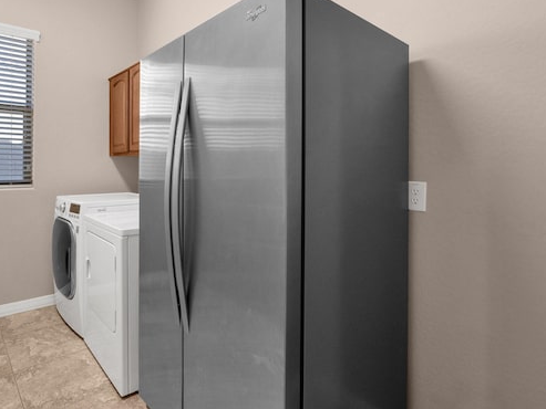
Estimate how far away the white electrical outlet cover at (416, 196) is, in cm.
138.7
